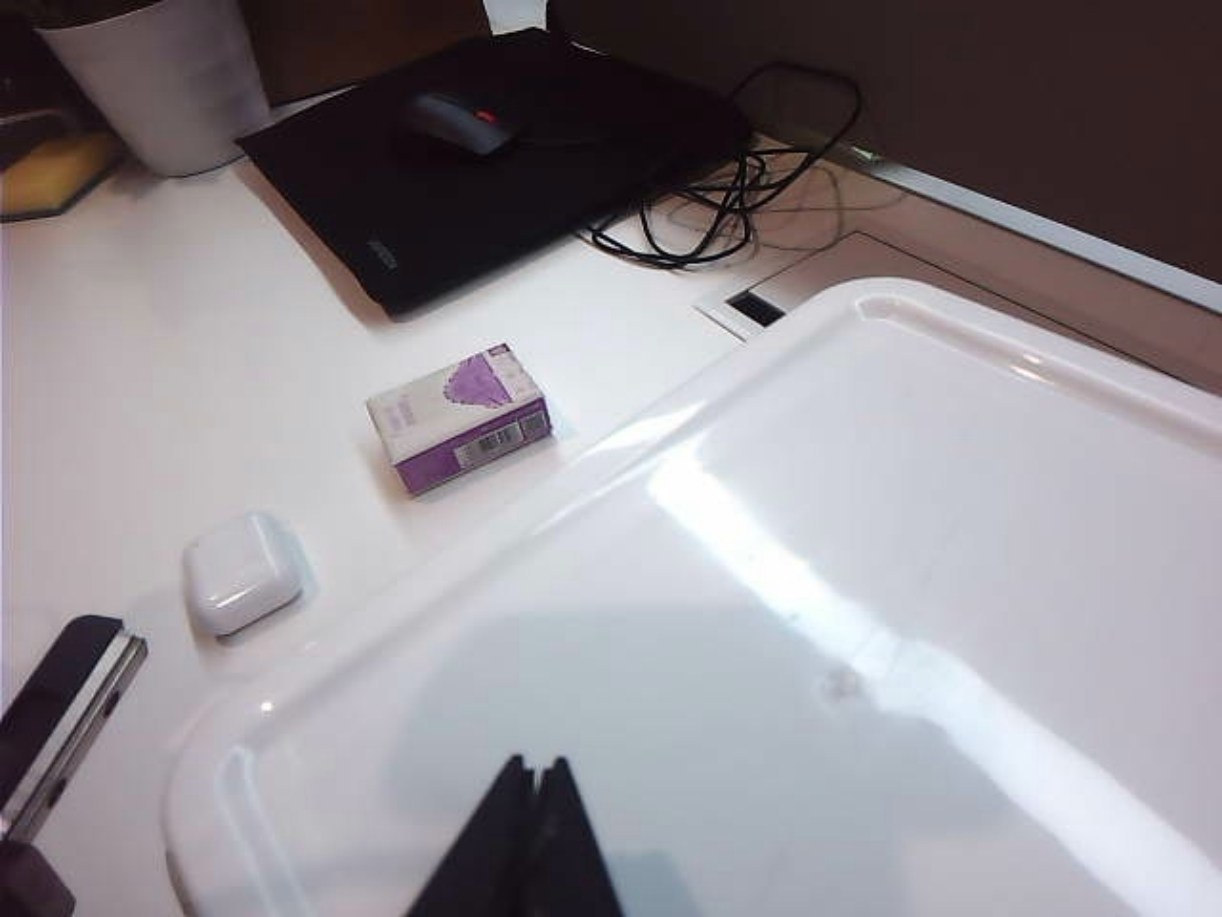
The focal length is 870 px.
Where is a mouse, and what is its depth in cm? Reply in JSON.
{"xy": [461, 123], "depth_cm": 61.3}
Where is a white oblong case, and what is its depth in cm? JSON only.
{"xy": [245, 574], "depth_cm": 36.2}
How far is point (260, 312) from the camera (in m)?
0.566
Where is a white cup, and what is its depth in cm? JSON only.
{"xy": [163, 77], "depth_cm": 71.7}
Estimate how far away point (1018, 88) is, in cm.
39.8
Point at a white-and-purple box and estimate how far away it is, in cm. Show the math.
Location: (461, 417)
Endpoints: (384, 451), (536, 385)
Size in pixels = sqrt((536 - 384)**2 + (451 - 385)**2) = 166 px
Actual size ~ 7.5 cm
Depth = focal length * actual size / size in pixels = 870 * 7.5 / 166 = 39.3 cm
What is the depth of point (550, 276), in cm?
52.9
